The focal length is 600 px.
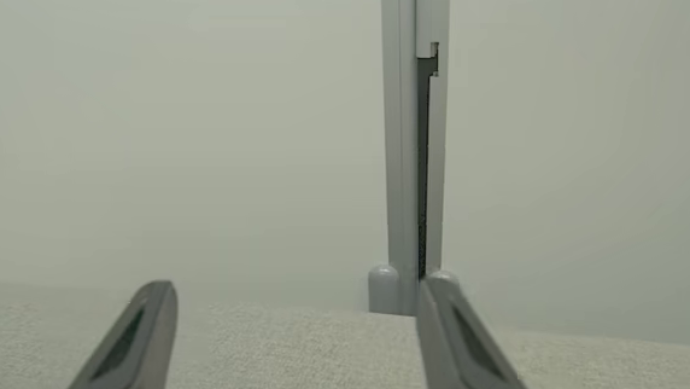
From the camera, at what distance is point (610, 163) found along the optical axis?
25.01 inches

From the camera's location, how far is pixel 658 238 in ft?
2.13

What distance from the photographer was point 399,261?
73.8 cm

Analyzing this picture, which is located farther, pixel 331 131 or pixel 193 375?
pixel 331 131

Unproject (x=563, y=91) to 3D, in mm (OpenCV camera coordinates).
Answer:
(214, -100, 621)

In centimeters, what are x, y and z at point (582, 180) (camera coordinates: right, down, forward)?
(24.4, -1.3, 64.7)

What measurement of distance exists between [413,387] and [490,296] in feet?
1.39

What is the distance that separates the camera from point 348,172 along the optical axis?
28.00 inches

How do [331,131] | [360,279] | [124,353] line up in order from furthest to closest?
[360,279]
[331,131]
[124,353]

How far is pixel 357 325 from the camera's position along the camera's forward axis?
40.0 centimetres

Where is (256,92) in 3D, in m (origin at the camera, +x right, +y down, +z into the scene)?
(-0.105, -0.119, 0.703)

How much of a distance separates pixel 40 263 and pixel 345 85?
569 mm

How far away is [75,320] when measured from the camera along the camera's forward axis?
1.326 ft

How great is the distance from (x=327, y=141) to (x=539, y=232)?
0.26 metres

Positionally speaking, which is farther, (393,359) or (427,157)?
(427,157)

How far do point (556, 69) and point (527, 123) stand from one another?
0.06 metres

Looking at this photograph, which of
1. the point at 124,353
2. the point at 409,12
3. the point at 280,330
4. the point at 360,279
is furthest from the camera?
the point at 360,279

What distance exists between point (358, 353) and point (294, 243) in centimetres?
41.6

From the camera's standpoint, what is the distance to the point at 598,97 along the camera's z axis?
0.62 metres

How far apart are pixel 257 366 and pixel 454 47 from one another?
1.364ft

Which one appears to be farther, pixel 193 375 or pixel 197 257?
pixel 197 257

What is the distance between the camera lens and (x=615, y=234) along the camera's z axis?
2.164 ft

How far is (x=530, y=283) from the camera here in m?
0.70
